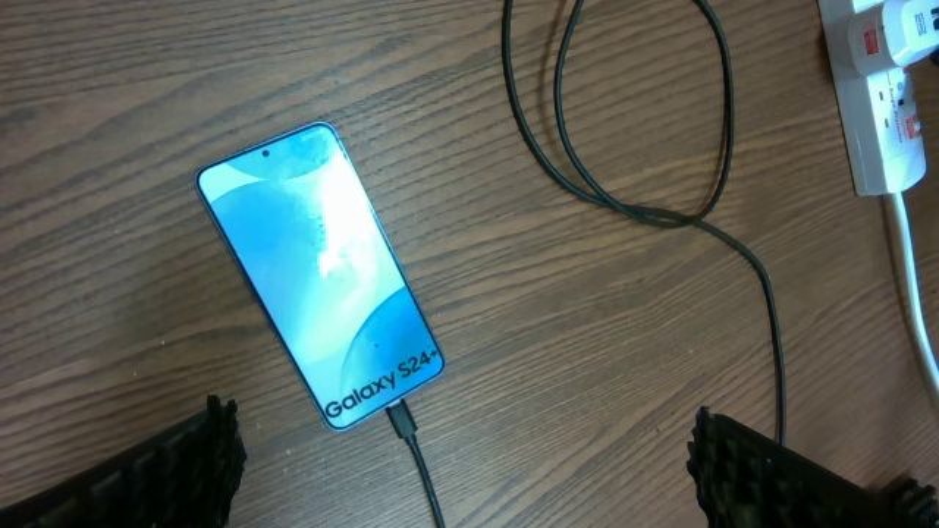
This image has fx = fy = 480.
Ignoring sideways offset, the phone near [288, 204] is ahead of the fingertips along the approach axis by 167 millimetres.
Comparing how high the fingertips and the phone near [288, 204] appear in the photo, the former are lower.
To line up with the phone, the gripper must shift left.
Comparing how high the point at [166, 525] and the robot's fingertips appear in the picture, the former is lower.
